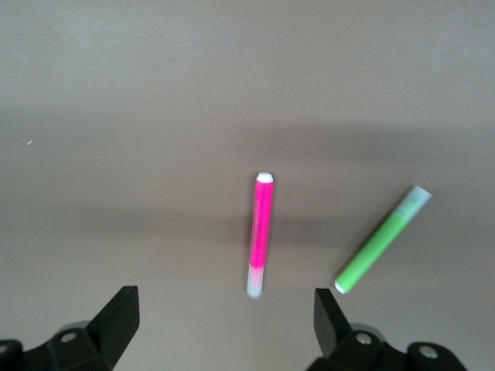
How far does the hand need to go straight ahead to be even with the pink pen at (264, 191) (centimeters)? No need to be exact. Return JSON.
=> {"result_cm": 11}
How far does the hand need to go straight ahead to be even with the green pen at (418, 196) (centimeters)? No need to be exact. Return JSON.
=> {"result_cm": 12}
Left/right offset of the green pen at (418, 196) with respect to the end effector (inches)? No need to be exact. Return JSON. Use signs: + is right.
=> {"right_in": 7}
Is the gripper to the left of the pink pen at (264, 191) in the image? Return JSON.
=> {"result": true}
